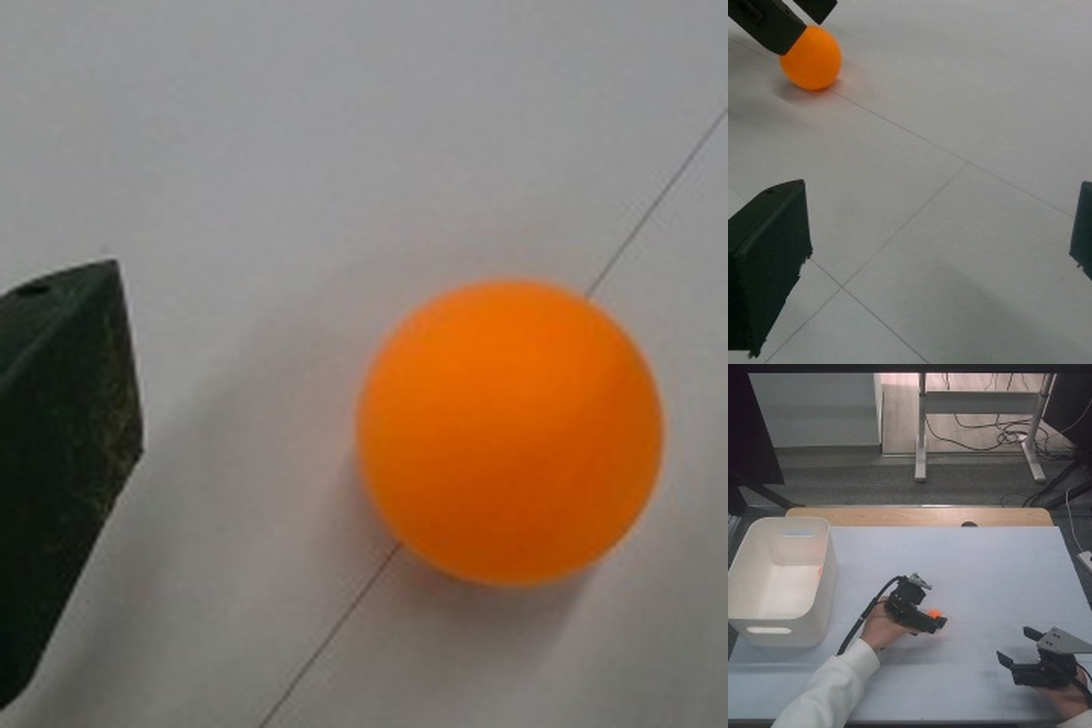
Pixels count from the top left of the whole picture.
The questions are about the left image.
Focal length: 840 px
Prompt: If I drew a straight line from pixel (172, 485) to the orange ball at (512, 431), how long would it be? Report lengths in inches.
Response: ~2.1 inches

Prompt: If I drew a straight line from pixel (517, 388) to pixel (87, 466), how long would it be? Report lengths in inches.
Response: ~1.9 inches

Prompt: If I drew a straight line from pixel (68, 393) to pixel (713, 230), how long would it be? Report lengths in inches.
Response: ~4.7 inches

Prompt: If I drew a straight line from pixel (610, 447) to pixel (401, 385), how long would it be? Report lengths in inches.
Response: ~1.0 inches

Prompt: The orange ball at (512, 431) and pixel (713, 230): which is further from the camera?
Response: pixel (713, 230)

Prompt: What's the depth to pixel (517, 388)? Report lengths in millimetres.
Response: I'd say 95 millimetres.

